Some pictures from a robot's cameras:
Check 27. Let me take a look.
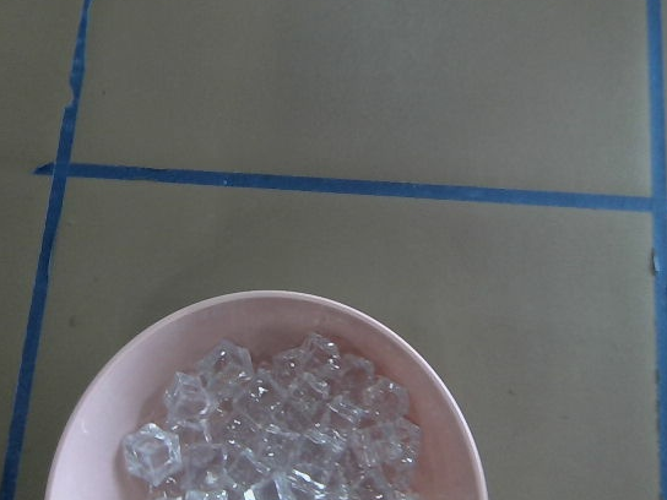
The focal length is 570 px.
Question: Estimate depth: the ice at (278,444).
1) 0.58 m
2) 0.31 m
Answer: 2

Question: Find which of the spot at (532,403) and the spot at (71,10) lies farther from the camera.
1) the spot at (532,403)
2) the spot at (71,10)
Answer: 2

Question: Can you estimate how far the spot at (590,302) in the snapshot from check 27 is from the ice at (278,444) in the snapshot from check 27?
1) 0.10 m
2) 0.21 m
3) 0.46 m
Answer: 2

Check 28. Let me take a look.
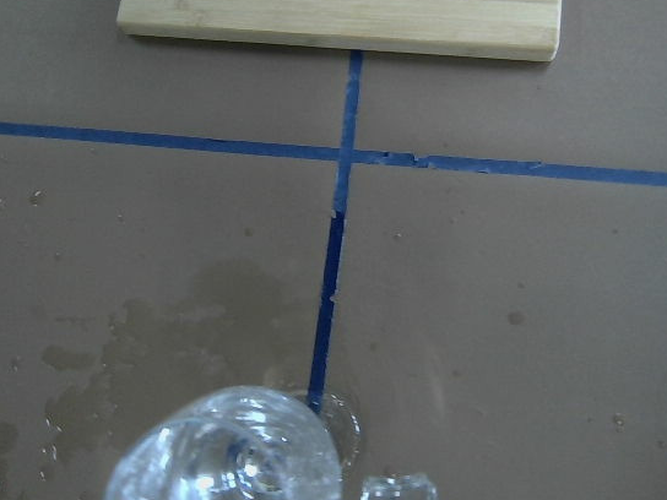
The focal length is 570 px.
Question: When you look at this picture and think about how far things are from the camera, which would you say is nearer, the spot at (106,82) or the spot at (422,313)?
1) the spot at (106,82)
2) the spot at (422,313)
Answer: 2

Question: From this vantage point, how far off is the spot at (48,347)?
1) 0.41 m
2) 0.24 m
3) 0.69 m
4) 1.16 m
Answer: 1

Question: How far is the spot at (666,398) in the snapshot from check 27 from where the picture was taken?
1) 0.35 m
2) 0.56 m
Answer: 1

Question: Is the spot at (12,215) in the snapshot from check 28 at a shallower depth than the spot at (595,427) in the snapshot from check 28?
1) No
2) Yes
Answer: 1

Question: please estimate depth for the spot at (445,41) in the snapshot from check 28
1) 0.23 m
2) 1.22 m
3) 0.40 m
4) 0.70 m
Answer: 3

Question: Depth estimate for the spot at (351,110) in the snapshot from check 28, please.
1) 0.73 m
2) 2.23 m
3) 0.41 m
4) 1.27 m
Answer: 3

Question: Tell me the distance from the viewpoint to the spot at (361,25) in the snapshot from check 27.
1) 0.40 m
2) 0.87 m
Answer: 1

